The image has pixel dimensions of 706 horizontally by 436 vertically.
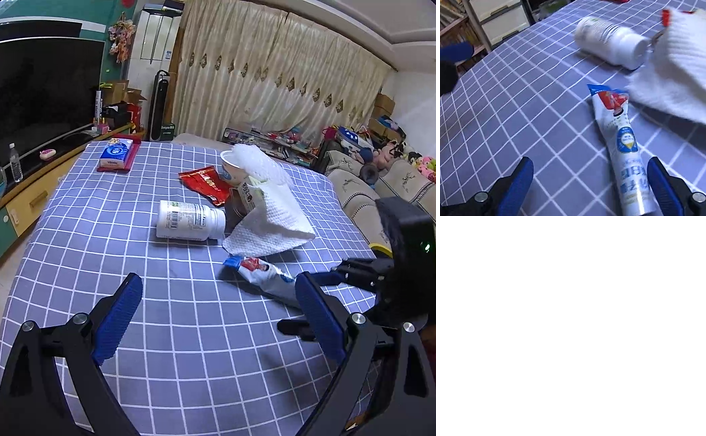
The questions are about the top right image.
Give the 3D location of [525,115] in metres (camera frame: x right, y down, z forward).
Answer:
(-0.057, 0.008, 0.215)

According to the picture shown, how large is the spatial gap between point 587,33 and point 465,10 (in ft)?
3.908

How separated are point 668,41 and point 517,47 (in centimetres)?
28.1

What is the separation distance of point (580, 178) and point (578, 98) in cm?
9.1

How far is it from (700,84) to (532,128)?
0.168 meters

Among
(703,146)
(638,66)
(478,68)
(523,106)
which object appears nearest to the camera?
(703,146)

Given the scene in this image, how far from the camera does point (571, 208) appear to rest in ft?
0.444

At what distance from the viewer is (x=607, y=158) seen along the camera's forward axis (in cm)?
15.4

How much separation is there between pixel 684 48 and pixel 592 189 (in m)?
0.135

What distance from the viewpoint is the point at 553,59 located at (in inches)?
10.76

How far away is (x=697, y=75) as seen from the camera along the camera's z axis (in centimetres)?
11.4

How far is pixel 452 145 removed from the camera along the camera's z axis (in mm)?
221

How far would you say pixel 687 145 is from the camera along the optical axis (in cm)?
13.8

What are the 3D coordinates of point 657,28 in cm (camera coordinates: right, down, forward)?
(13.6, -13.2, 26.1)

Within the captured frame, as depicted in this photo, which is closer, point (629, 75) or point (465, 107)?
point (629, 75)

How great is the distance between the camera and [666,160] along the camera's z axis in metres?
0.136

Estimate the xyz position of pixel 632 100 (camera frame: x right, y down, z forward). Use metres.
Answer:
(0.060, -0.008, 0.179)

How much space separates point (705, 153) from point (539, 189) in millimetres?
150

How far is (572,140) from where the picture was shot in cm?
17.6

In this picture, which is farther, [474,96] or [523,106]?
[474,96]

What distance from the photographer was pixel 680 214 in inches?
2.31

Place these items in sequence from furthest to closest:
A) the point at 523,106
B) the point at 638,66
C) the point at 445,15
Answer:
the point at 445,15, the point at 523,106, the point at 638,66

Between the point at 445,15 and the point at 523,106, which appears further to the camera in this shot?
the point at 445,15
